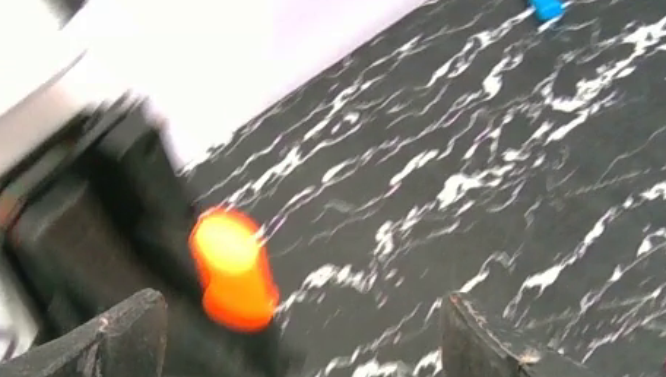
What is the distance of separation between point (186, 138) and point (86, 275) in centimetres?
55.1

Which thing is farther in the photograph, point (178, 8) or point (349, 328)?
point (178, 8)

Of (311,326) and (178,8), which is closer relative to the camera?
(311,326)

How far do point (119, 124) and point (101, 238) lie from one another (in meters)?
0.043

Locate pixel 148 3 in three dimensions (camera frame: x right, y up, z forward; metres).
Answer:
(-0.187, 0.186, 0.651)

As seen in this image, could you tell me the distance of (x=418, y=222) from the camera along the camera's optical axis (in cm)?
57.8

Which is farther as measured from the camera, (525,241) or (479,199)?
(479,199)

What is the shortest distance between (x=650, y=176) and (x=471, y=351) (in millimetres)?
488

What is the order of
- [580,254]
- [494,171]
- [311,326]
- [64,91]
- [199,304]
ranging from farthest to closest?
[494,171] > [311,326] > [580,254] > [199,304] > [64,91]

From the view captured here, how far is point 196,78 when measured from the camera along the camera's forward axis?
722 millimetres

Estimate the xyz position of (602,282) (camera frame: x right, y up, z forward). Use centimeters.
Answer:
(20.9, -7.3, 48.6)

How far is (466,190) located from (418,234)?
62 mm

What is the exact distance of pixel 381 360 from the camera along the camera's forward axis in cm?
50.1

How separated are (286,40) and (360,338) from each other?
389 millimetres

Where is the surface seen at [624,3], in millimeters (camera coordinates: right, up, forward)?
(308, 195, 681)

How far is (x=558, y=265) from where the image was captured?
1.664 ft

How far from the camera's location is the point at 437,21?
0.760 meters

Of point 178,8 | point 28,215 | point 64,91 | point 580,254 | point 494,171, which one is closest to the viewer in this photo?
point 28,215

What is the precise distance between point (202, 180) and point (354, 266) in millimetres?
230

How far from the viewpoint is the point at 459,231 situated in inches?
21.96

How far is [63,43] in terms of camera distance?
0.183 metres

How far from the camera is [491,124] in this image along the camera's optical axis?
62.9 cm

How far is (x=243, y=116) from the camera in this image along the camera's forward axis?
75.5cm
